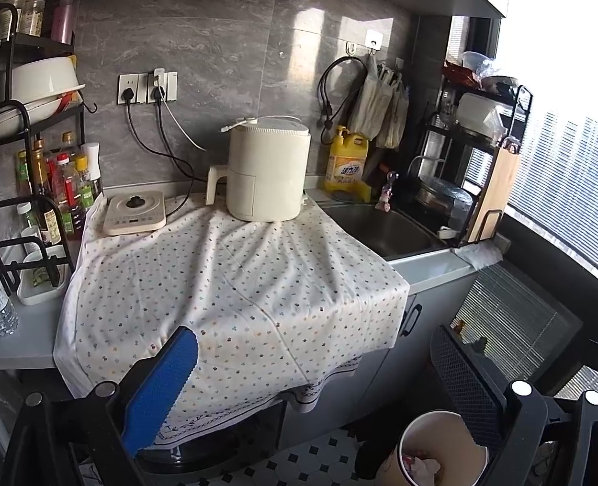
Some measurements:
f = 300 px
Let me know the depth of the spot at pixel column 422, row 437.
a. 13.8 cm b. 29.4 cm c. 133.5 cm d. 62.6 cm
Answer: d.
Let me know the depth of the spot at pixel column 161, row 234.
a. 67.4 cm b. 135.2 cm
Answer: a.
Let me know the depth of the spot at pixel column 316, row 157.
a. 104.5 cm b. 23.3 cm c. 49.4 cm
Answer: a.
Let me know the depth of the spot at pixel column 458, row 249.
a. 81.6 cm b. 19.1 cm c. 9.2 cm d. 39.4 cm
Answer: a.
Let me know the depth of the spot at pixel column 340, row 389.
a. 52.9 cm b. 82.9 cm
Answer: b.
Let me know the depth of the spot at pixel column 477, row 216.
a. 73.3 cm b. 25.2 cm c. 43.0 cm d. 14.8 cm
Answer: a.
